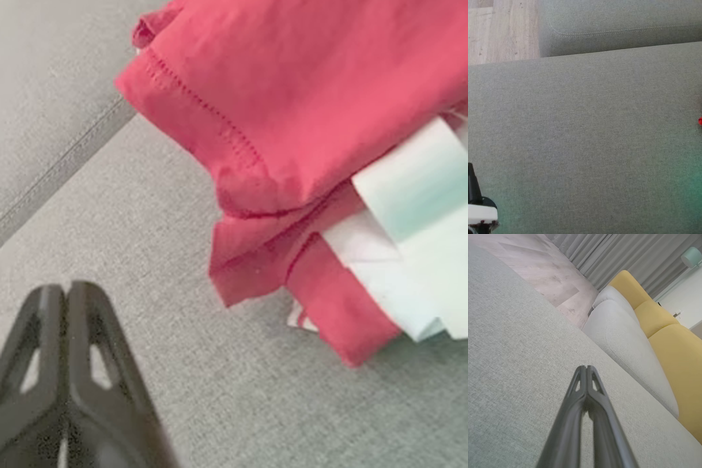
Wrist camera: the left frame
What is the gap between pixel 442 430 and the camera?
0.566 feet

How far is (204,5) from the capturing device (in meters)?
0.231

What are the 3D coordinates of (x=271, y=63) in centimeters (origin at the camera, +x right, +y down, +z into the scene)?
(1.0, -5.3, 21.7)

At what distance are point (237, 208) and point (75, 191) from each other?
0.228 metres

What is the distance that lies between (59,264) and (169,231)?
0.247ft

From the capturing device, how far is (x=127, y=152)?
1.272 ft

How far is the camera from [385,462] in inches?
6.83

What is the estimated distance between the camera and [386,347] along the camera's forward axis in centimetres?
19.4

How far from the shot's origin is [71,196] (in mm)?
404

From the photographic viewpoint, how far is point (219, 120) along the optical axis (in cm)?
22.6

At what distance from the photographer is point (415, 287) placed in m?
0.179

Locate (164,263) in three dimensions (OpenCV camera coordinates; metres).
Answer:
(-0.029, 0.012, 0.275)

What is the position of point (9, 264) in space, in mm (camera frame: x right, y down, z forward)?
(-134, 18, 387)

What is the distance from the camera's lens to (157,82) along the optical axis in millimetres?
225
